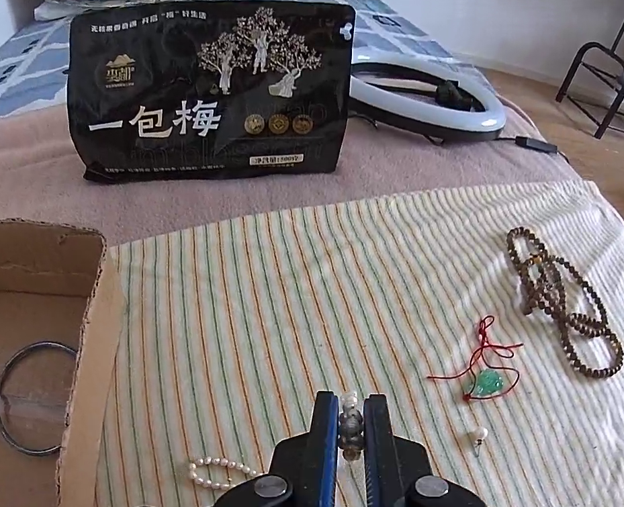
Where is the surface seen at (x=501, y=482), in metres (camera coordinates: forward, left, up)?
(0.197, -0.110, -0.133)

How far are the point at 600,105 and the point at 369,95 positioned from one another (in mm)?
2079

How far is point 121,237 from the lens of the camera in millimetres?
293

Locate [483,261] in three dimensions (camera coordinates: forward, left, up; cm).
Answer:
(31.3, -13.8, -0.4)

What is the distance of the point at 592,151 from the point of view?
1343mm

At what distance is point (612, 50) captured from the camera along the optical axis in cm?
128.7

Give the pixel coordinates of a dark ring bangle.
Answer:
(33, 397)

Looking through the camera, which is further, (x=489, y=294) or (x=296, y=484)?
(x=489, y=294)

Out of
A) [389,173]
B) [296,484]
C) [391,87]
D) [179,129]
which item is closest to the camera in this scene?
[296,484]

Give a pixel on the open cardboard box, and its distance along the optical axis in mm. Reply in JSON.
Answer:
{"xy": [91, 307], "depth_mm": 173}

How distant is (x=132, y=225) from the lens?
0.301 metres

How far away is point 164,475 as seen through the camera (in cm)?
18.2

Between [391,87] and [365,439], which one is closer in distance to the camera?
[365,439]

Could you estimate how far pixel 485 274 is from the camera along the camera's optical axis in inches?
11.97

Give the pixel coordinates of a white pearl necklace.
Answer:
[218,472]

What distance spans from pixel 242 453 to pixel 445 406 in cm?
12.3

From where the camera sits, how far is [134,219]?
12.06 inches

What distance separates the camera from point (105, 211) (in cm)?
30.9

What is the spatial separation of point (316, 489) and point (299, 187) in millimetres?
303

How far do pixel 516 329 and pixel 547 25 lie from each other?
199.2 centimetres
